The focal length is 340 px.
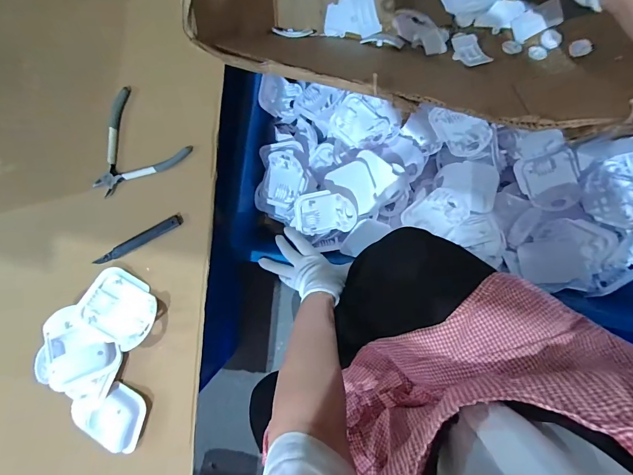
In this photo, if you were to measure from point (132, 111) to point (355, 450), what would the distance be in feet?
1.77

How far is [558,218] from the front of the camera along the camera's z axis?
0.63 metres

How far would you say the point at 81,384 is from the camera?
17.89 inches

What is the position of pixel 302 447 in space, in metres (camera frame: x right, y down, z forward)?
(-0.014, 0.182, 0.305)

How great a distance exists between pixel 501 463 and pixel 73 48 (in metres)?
0.75

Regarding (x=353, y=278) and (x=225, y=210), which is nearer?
(x=353, y=278)

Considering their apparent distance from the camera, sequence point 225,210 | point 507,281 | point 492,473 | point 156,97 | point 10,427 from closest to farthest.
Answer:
point 492,473 → point 507,281 → point 156,97 → point 225,210 → point 10,427

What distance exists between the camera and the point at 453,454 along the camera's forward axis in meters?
0.26

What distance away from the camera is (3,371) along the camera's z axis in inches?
27.99

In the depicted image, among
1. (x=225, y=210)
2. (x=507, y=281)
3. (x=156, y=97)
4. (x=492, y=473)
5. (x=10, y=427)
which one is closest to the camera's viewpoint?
(x=492, y=473)

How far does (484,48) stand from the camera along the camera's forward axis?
0.50 meters

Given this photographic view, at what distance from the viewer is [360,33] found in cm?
52.9

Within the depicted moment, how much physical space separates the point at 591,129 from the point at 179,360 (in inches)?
22.82

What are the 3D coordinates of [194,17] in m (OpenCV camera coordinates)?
(-0.130, -0.234, 0.339)

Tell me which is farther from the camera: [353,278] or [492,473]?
[353,278]

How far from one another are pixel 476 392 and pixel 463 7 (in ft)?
1.51

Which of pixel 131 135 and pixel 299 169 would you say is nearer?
pixel 131 135

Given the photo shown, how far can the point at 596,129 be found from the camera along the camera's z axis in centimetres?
35.5

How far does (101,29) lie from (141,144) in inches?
9.56

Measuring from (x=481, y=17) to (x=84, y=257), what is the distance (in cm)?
84.1

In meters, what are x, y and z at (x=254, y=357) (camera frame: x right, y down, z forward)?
(-0.165, 0.312, 0.904)

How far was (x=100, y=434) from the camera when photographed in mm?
479

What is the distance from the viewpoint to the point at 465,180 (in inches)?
24.15
